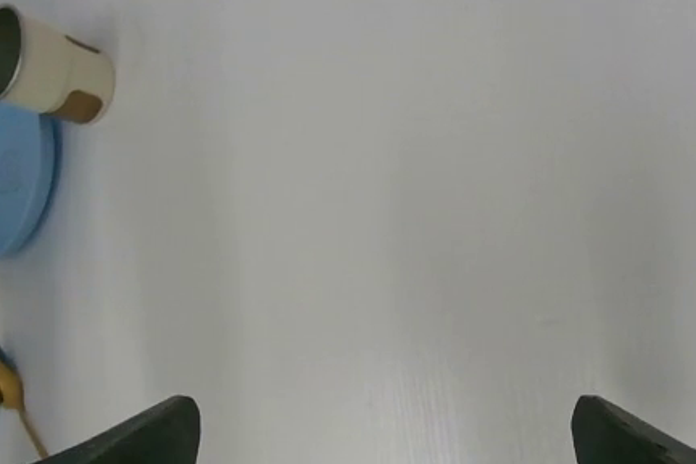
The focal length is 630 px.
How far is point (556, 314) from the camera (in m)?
0.330
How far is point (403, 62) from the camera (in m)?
0.386
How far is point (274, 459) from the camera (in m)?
0.429
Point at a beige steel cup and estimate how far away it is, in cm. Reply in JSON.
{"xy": [29, 66], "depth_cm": 48.7}
